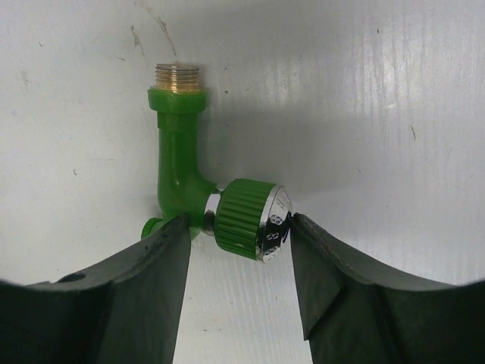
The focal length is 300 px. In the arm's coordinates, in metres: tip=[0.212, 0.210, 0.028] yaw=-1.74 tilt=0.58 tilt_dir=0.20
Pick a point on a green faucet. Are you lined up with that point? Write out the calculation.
Green faucet: pixel (246, 215)
Spot straight below the gripper: (240, 220)
Offset right in the picture ≈ 0.006 m
Offset up in the picture ≈ 0.010 m
Picture right, in the arm's axes = (cos(yaw), sin(yaw)) = (cos(-1.74), sin(-1.74)) = (-0.168, -0.986)
Picture up, in the arm's axes = (-sin(yaw), cos(yaw)) = (0.986, -0.168)
Move = offset right × picture right + offset up × picture up = 0.006 × (-0.168, -0.986) + 0.010 × (0.986, -0.168) = (0.009, -0.008) m
Goal = tip + move = (0.212, 0.210) + (0.009, -0.008) = (0.221, 0.202) m
Length of the move = √(0.009² + (-0.008)²) = 0.012 m
Lined up (within 0.02 m)? 0.012 < 0.02, so yes
